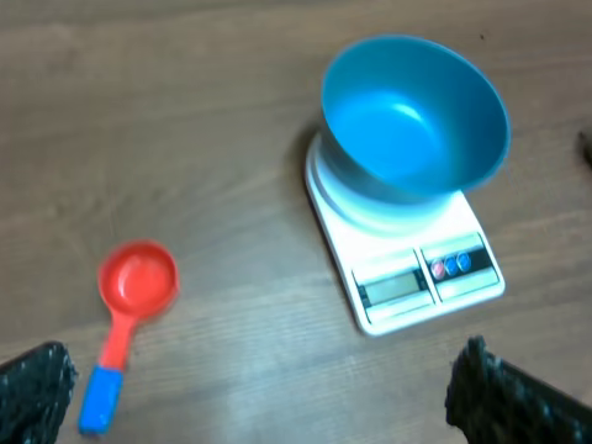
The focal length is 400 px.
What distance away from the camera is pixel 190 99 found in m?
0.440

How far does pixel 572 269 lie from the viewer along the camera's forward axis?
0.432m

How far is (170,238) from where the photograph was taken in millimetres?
369

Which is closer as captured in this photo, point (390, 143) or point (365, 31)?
point (390, 143)

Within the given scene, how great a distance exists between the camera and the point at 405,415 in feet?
1.122

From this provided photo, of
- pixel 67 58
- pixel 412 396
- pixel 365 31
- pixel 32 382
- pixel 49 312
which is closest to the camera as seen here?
pixel 32 382

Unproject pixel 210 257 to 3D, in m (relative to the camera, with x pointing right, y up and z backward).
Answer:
(-0.080, -0.033, -0.369)

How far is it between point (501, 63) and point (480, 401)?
0.575m

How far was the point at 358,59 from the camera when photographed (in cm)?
37.6

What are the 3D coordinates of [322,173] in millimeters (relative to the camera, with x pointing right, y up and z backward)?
(24, 46, -383)

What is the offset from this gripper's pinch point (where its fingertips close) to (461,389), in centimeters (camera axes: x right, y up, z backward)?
(4.6, -0.5, 0.0)

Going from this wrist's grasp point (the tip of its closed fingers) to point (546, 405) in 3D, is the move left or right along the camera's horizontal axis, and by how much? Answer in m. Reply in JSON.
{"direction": "right", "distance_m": 0.049}

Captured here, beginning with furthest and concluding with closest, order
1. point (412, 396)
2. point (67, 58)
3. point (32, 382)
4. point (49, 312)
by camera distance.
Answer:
point (67, 58)
point (412, 396)
point (49, 312)
point (32, 382)

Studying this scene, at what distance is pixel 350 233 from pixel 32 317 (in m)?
0.286

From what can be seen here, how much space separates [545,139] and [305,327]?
0.381 metres

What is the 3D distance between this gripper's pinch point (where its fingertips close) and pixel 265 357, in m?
0.260

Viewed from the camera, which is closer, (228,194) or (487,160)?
(487,160)

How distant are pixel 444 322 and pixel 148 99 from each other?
381mm

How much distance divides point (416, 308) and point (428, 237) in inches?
2.77

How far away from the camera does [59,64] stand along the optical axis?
43.0cm

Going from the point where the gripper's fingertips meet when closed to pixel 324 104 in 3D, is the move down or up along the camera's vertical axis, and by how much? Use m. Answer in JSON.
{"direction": "up", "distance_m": 0.132}

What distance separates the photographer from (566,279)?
0.426m

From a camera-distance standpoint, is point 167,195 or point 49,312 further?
point 167,195

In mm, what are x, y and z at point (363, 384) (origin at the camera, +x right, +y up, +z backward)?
(57, -139, -346)

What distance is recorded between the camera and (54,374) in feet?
0.277

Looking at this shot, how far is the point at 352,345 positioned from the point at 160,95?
0.329 m

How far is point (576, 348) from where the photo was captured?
0.395 metres
